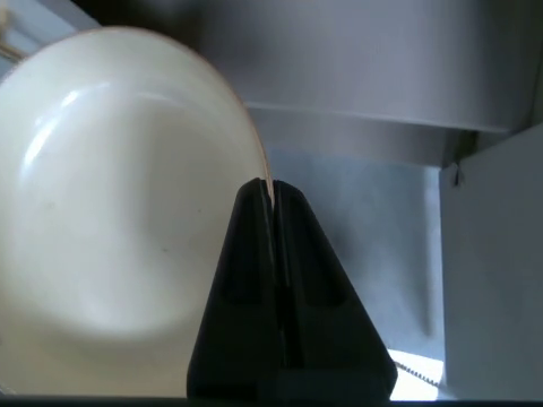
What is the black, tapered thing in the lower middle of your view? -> It is your gripper, with its two fingers pointing forward.
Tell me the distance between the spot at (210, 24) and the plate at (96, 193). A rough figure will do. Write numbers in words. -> thirty-nine centimetres
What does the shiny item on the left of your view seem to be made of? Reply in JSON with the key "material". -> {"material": "glazed ceramic or enamel"}
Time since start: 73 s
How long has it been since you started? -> 73 seconds
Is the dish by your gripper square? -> No, the dish by your gripper is rounded, not square.
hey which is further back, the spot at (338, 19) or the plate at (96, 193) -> the spot at (338, 19)
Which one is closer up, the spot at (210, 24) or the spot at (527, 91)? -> the spot at (527, 91)
